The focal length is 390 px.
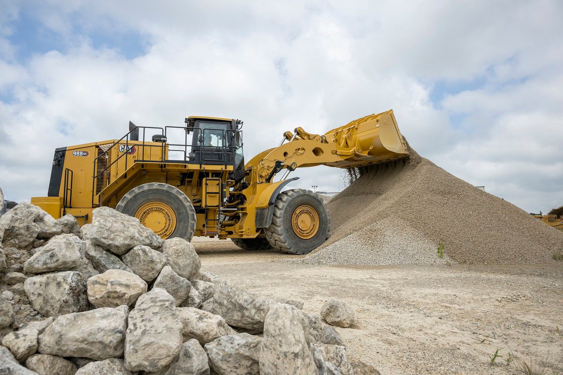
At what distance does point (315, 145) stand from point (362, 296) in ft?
22.9

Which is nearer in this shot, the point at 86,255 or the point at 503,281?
the point at 86,255

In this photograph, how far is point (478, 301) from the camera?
16.7 feet

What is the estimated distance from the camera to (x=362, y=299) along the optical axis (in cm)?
514

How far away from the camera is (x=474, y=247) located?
9.23 meters

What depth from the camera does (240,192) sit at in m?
11.1

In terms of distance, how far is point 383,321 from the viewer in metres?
4.16

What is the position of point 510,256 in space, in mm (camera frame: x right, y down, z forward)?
(5363, 1612, 9172)

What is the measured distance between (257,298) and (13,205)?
588 centimetres

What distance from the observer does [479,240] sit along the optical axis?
9.45 meters

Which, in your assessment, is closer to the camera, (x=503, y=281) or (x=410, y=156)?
(x=503, y=281)

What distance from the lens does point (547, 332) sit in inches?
153

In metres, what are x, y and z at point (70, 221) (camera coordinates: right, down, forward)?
(-2.15, 0.34, 3.98)

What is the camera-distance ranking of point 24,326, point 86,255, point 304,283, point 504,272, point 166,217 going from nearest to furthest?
point 24,326, point 86,255, point 304,283, point 504,272, point 166,217

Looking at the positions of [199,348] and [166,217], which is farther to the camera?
[166,217]

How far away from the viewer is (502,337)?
3.70 metres

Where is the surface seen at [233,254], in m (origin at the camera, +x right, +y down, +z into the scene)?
(-1.33, 1.88, 10.93)

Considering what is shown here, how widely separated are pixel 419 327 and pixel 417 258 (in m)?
5.19

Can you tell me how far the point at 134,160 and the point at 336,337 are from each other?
26.4ft

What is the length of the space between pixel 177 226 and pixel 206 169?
1.67 metres

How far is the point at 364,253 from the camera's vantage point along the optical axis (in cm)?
892

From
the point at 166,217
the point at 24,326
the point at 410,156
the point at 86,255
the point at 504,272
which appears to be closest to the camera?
the point at 24,326

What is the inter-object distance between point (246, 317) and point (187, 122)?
805 centimetres
